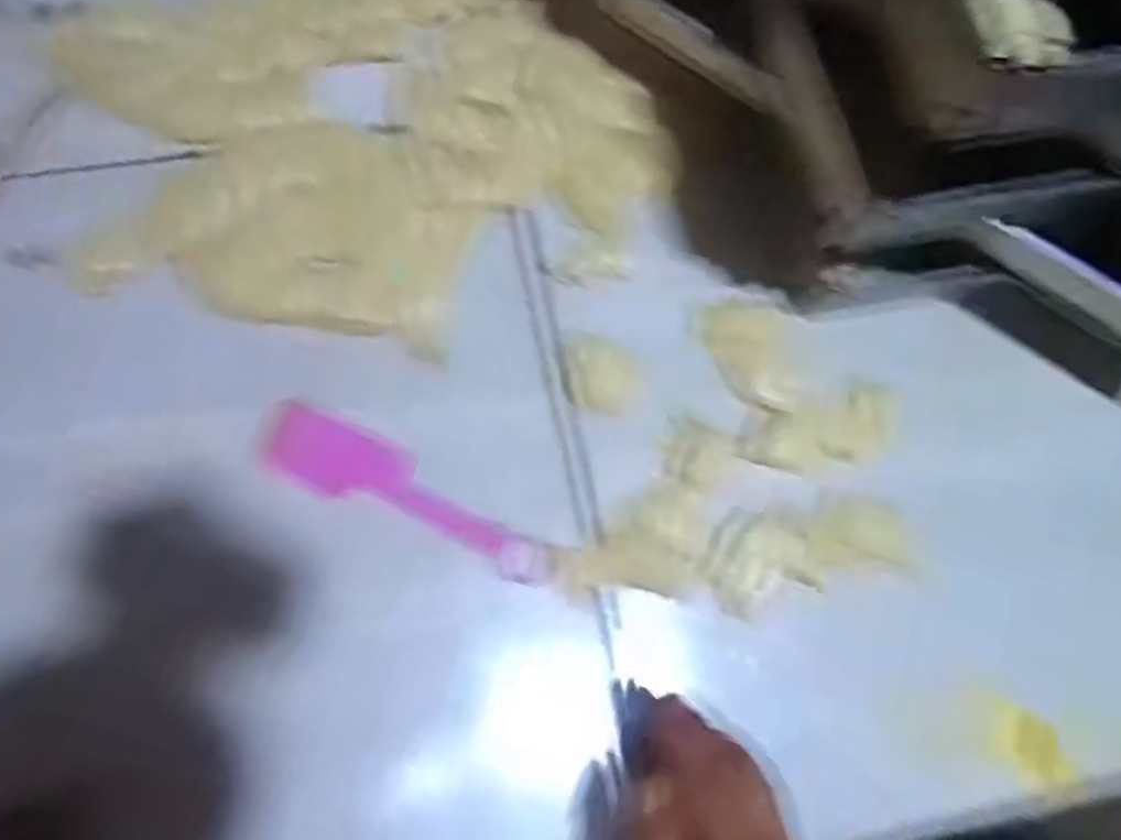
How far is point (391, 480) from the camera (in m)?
0.499
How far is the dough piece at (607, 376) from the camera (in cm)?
54.0
